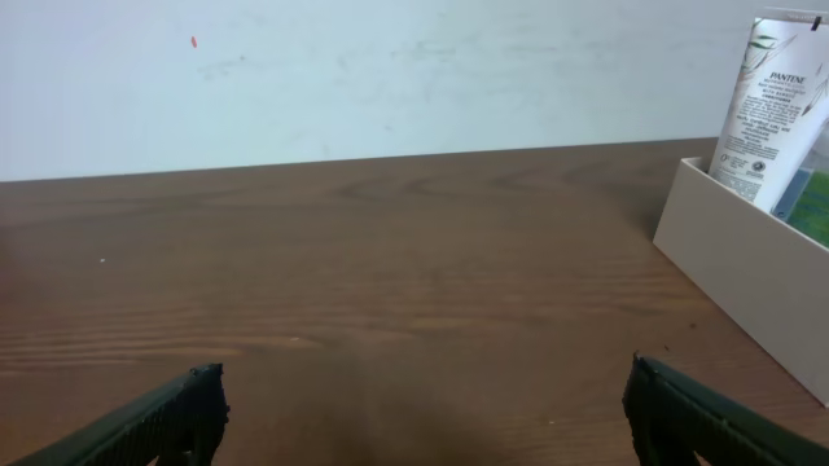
does the tool need to go right to center on the white tube
Answer: Yep.
What's the sideways correction so the jaws line up with the teal packet?
Answer: Measured sideways from the fingers, the position of the teal packet is 0.322 meters right.
Tell me the along-axis distance from the gripper's tips to the teal packet.
Answer: The along-axis distance from the fingertips to the teal packet works out to 0.253 meters.
Need the vertical delta between the gripper's pointing axis and the white tube in tool coordinates.
Answer: From the hand camera's perspective, the white tube is offset from the gripper centerline by 0.021 meters up.
The white tube: how far in front of the fingers, along the direction the hand points?
Answer: Along the gripper's pointing direction, the white tube lies ahead of the fingertips by 0.232 meters.
